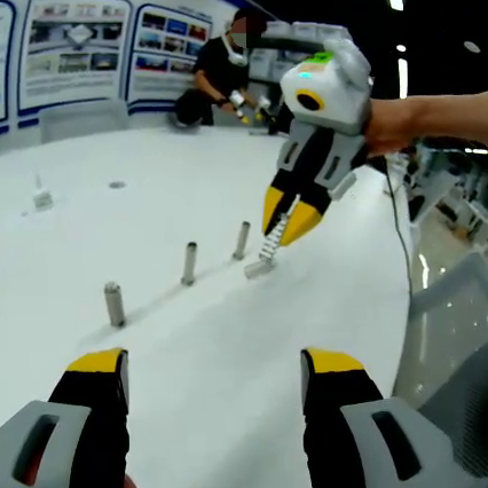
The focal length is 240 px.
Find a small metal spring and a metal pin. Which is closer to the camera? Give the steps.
Small metal spring: pixel (273, 238), depth ≈ 23.3 cm
Metal pin: pixel (112, 294), depth ≈ 19.6 cm
Compare the depths: 19.6 < 23.3
Closer to the camera: metal pin
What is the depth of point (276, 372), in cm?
20.7
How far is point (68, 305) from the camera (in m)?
0.232
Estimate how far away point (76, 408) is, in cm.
5.2
